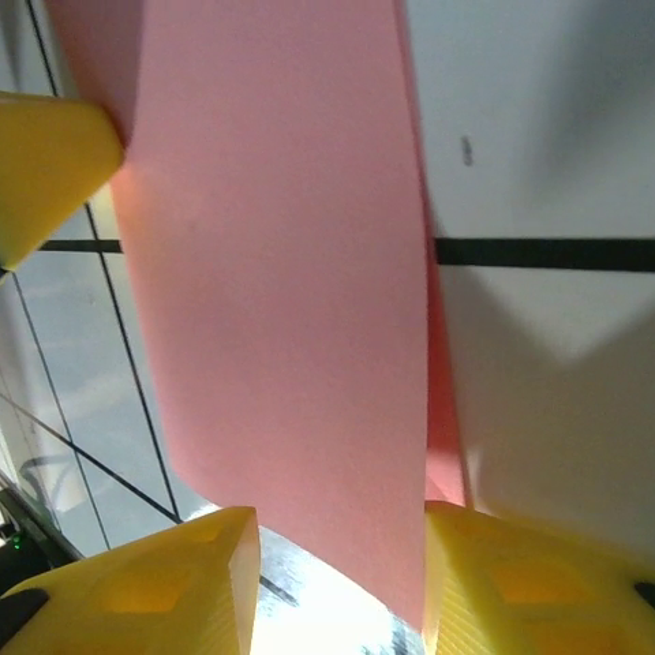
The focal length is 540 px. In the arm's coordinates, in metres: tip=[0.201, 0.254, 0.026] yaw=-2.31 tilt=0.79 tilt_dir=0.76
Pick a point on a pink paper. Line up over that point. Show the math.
Pink paper: at (265, 190)
Going straight down, the gripper lands at: (390, 489)
Offset right in the picture ≈ -0.030 m
Offset up in the picture ≈ 0.054 m
Picture right, in the arm's axes = (cos(yaw), sin(yaw)) = (cos(-2.31), sin(-2.31)) = (-0.674, -0.739)
Picture up, in the arm's axes = (-sin(yaw), cos(yaw)) = (0.739, -0.674)
Move = offset right * picture right + offset up * picture up = -0.030 * (-0.674, -0.739) + 0.054 * (0.739, -0.674) = (0.060, -0.014) m
New position = tip + move = (0.201, 0.254) + (0.060, -0.014) = (0.261, 0.240) m
Distance to move = sqrt(0.060^2 + (-0.014)^2) = 0.062 m
Lined up already (within 0.02 m)? 0.062 >= 0.02, so no
